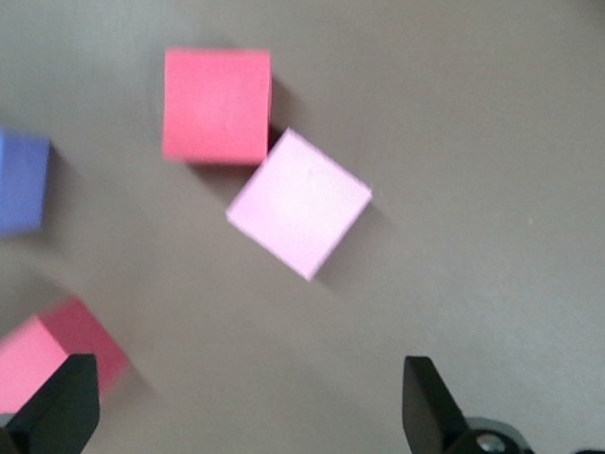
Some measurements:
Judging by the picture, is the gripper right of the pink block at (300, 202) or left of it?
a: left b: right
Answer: a
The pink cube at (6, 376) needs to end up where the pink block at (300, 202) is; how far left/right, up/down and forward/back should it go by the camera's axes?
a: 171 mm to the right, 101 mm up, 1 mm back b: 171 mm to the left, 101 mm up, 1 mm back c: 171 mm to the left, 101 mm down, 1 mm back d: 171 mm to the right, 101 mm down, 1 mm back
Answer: a
